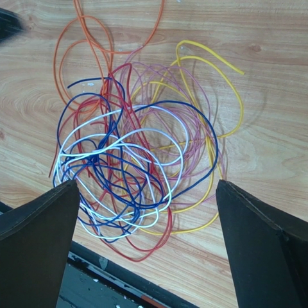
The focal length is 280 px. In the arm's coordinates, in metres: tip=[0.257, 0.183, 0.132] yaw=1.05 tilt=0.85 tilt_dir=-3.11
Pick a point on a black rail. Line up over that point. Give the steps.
Black rail: at (96, 260)
Where the gripper would land: (214, 151)
Error right in the image ≈ -0.166 m
Error up in the image ≈ -0.171 m
Image right, in the arm's axes = (cos(yaw), sin(yaw)) = (cos(1.05), sin(1.05)) = (0.498, 0.867)
Image up, in the arm's axes = (-sin(yaw), cos(yaw)) = (-0.867, 0.498)
Move = error right × image right + error up × image up = -0.166 × (0.498, 0.867) + (-0.171) × (-0.867, 0.498) = (0.066, -0.229) m
Target = tip + move = (0.257, 0.183) + (0.066, -0.229) = (0.323, -0.046) m
Length of the move = √(0.066² + (-0.229)²) = 0.238 m
Lined up before the move (within 0.02 m)? 0.238 ≥ 0.02, so no
